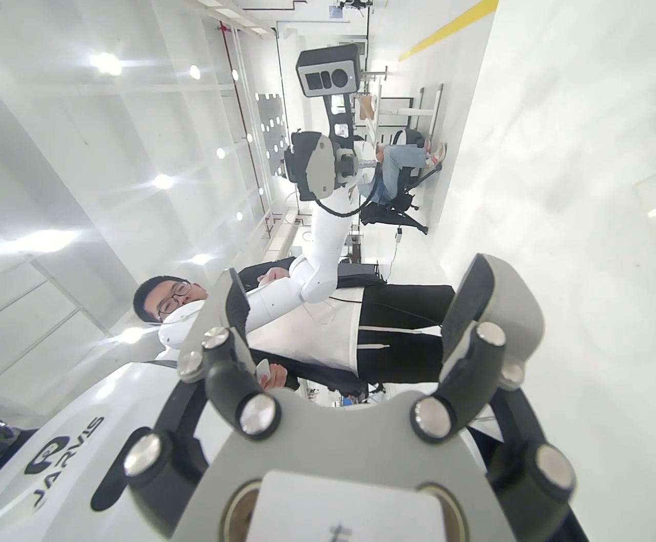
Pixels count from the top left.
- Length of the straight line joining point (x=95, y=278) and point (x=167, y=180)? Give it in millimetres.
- about 2022 millimetres
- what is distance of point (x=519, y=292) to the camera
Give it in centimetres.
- about 7.7 centimetres
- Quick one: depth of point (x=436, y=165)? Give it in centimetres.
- about 225.2 centimetres
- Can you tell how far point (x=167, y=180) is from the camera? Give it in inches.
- about 171.3 inches
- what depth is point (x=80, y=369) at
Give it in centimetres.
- about 318.9 centimetres
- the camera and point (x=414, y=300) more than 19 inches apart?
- yes
